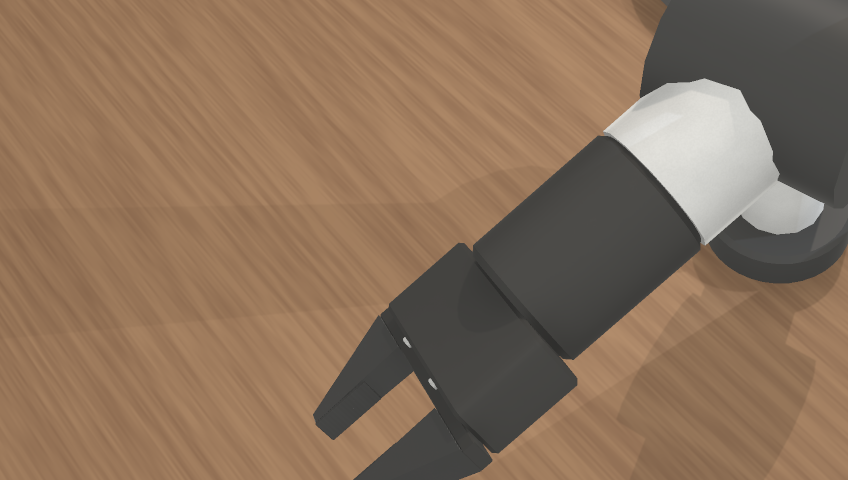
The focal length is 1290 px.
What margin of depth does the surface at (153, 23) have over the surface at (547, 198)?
Just about 0.645 meters.

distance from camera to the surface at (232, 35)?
About 1.131 meters from the camera.

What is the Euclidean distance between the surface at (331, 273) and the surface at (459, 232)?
Estimated: 0.102 meters.

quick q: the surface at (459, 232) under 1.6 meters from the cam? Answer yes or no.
Yes

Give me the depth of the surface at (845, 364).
The surface at (845, 364) sits about 0.883 meters away.

